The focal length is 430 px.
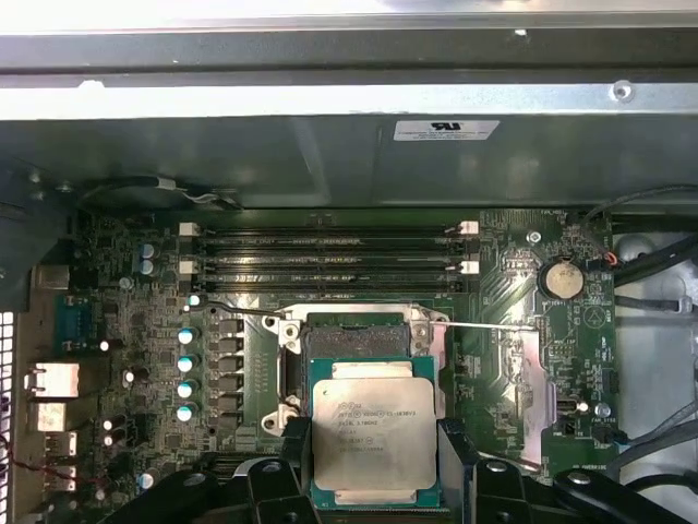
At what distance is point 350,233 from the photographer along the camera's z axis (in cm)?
24.0

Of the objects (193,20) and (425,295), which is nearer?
(193,20)

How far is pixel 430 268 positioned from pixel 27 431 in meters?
0.220

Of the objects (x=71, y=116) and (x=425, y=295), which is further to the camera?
(x=425, y=295)

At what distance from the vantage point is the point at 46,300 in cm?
22.3

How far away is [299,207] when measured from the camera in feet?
0.797

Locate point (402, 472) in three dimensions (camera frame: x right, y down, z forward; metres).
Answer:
(0.020, 0.072, 0.150)

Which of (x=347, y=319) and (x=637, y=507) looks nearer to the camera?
(x=637, y=507)

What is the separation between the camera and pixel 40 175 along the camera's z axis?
174 mm

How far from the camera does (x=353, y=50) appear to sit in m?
0.093

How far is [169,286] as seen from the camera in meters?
0.242

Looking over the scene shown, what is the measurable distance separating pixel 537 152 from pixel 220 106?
111 millimetres

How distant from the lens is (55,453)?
22.3cm

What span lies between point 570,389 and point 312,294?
151mm

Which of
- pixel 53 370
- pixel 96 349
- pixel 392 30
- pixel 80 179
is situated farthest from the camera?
pixel 96 349

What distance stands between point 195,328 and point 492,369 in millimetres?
165

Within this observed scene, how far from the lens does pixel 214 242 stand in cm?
24.0

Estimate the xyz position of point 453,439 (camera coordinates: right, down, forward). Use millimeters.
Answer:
(33, 52, 131)

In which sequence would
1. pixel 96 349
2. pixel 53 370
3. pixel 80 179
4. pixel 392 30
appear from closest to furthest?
pixel 392 30 → pixel 80 179 → pixel 53 370 → pixel 96 349

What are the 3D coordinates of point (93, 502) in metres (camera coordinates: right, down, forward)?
(-0.140, 0.130, 0.236)

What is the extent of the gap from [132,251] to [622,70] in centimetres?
23.8

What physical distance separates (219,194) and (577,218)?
19.5cm

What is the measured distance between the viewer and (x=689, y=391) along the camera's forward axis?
0.810ft
